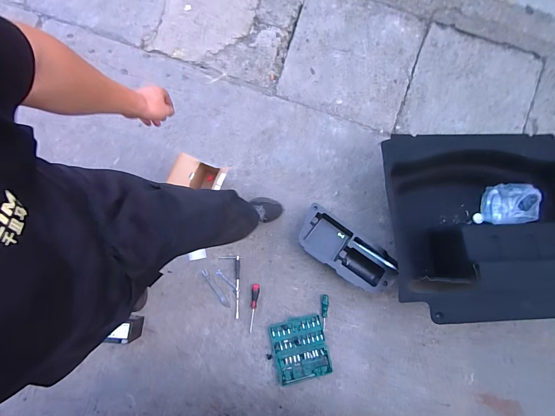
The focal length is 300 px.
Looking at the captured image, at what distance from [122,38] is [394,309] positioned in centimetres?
182.2

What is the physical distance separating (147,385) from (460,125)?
6.129 ft

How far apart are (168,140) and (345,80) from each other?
0.913 meters

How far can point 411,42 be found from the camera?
4.924 ft

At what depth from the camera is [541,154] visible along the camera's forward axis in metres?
1.192

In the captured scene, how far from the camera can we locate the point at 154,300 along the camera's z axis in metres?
1.298

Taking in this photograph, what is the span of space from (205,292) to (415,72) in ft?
4.858

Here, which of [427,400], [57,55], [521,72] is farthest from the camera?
[521,72]

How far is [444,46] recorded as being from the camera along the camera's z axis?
146.6cm

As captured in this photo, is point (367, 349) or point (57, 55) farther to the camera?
point (367, 349)

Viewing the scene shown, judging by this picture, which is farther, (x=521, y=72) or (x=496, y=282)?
(x=521, y=72)

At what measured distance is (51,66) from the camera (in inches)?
15.10

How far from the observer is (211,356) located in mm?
1274

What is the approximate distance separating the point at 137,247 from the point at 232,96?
46.99 inches

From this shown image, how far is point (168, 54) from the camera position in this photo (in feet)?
4.915

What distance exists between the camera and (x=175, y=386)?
1.238 m

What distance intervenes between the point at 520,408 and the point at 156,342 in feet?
5.134

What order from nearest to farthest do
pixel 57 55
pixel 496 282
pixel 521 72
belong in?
pixel 57 55 < pixel 496 282 < pixel 521 72

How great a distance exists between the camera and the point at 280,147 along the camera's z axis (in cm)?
145.9

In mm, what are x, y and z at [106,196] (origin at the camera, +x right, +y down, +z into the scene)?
(-262, -18, 470)

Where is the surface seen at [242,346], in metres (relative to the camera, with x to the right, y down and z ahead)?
(-0.147, 0.602, 1.274)

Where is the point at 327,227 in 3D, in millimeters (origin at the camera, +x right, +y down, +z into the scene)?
(229, 89, 1330)
